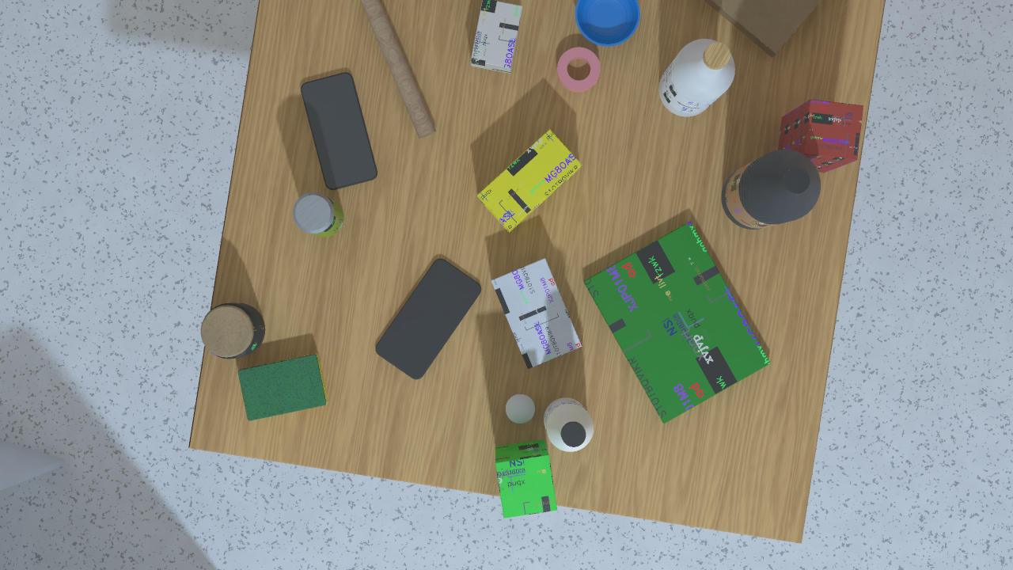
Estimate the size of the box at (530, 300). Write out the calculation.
Physical span ≈ 12.6 cm
Edge pixels: (518, 269), (554, 357)
Span in the image = √((554 − 518)² + (357 − 269)²) = 95 px
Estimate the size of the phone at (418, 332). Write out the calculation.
Physical span ≈ 15.6 cm
Edge pixels: (395, 366), (461, 271)
Span in the image = √((461 − 395)² + (366 − 271)²) = 116 px
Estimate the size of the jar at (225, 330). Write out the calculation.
Physical span ≈ 8.5 cm
Edge pixels: (200, 330), (264, 330)
Span in the image = 264 − 200 = 64 px
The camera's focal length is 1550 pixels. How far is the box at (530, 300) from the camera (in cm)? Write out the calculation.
Distance from the camera = focal length × physical span / span in the image = 1550 × 12.6 / 95 = 205.6 cm
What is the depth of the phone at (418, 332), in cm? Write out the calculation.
Distance from the camera = focal length × physical span / span in the image = 1550 × 15.6 / 116 = 208.4 cm
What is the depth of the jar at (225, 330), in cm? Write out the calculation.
Distance from the camera = focal length × physical span / span in the image = 1550 × 8.5 / 64 = 205.9 cm
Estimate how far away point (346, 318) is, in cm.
211.6
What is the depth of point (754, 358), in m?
2.098
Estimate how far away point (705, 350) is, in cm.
209.8
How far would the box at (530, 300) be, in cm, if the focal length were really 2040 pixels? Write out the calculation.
Distance from the camera = focal length × physical span / span in the image = 2040 × 12.6 / 95 = 270.6 cm
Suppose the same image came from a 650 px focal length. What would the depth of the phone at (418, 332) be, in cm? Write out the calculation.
Distance from the camera = focal length × physical span / span in the image = 650 × 15.6 / 116 = 87.4 cm
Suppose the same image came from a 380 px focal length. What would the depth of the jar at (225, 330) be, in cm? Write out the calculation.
Distance from the camera = focal length × physical span / span in the image = 380 × 8.5 / 64 = 50.5 cm
